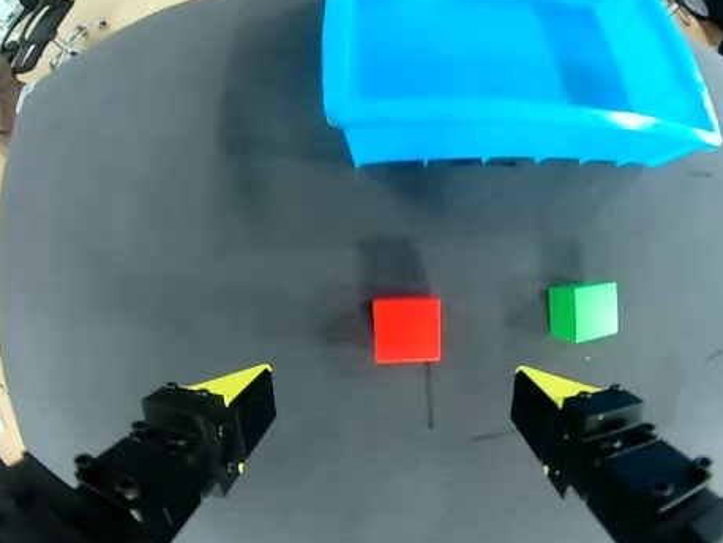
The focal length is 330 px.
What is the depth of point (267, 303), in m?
0.170
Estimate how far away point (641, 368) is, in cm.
17.4
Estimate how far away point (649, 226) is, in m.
0.183
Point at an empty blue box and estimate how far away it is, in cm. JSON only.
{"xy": [504, 123], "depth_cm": 12.1}
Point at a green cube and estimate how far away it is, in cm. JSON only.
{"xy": [581, 311], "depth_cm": 14.7}
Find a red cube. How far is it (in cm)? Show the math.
Location: (408, 329)
Opposite edges: (371, 329), (441, 329)
Size in pixels = 441 - 371 = 70 px
Physical size ≈ 3.1 cm
Distance from the camera = focal length * physical size / size in pixels = 330 * 3.1 / 70 = 14.6 cm
